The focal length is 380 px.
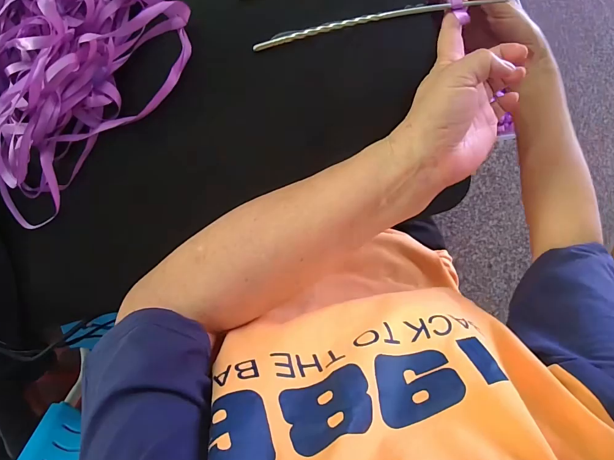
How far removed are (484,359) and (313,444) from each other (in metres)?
0.117

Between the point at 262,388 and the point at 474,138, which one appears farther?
the point at 474,138

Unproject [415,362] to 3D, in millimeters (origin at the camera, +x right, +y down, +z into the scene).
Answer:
(68, 86, 225)

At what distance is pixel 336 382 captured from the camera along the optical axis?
0.679ft

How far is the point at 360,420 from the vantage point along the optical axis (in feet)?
0.586

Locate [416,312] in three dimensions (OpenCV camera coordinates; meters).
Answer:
(0.079, 0.061, 0.264)

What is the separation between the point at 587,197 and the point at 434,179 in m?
0.195

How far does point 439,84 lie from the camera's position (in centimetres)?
22.9

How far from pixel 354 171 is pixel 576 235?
0.245 meters

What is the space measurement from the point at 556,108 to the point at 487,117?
0.370 ft

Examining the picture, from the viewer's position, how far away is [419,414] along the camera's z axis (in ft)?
0.631

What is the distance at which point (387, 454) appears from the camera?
6.65 inches

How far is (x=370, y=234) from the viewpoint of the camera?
0.856 ft

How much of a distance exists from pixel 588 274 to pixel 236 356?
0.941 ft

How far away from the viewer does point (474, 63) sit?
219mm

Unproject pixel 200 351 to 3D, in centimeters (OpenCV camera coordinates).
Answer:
(-7.3, 8.2, 23.9)

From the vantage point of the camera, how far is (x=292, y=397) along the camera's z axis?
20.5cm

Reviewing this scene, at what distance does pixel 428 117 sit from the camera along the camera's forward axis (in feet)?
0.750

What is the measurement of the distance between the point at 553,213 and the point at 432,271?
0.490 feet

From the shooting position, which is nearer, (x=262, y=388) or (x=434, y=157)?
(x=262, y=388)
